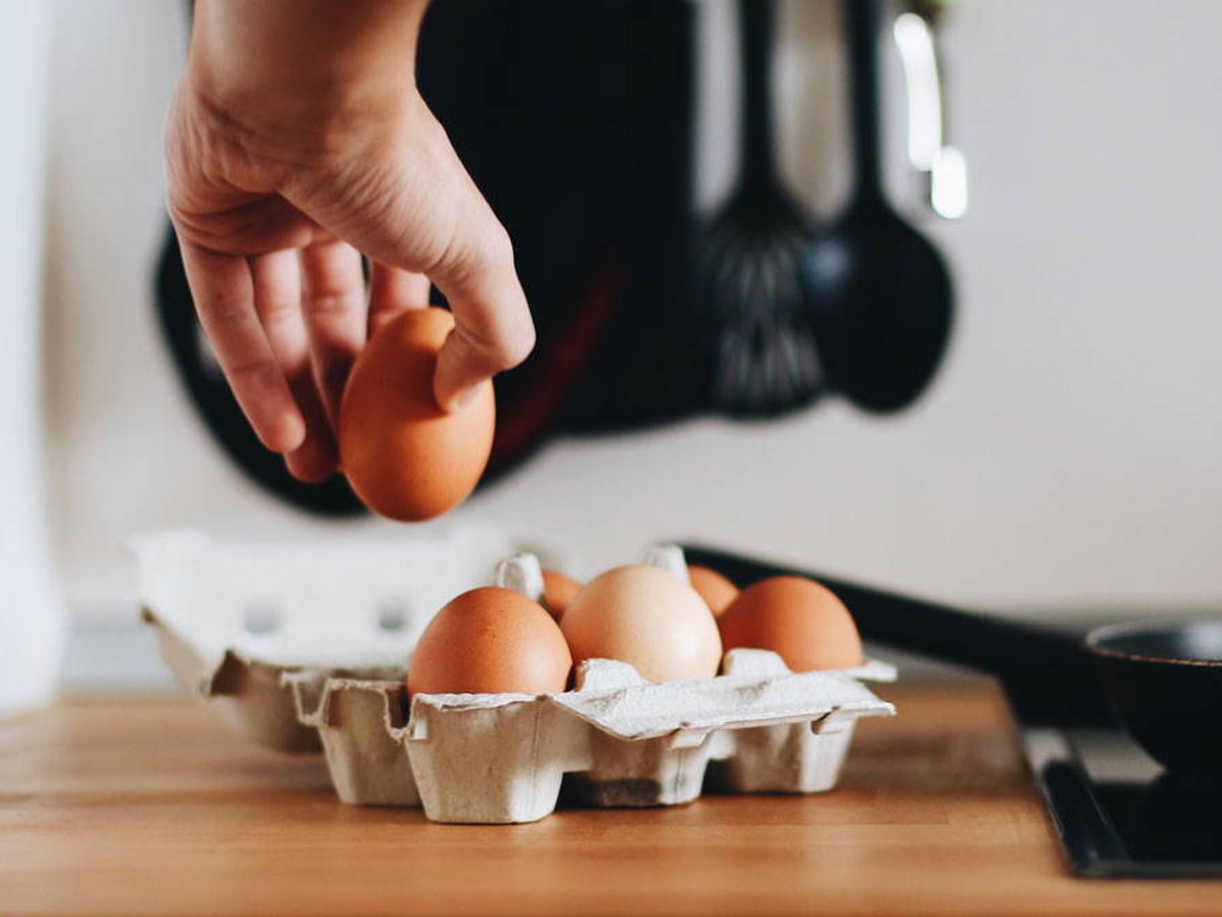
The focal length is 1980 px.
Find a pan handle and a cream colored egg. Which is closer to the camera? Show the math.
Pan handle: at (934, 628), depth ≈ 63.8 cm
Cream colored egg: at (644, 625), depth ≈ 54.2 cm
Depths: 54.2 < 63.8
Answer: cream colored egg
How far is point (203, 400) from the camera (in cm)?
82.6
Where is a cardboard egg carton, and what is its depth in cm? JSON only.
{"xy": [505, 730], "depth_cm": 51.9}
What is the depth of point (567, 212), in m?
0.799
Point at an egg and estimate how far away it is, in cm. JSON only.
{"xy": [409, 423], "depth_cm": 54.4}
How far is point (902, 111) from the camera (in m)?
0.791
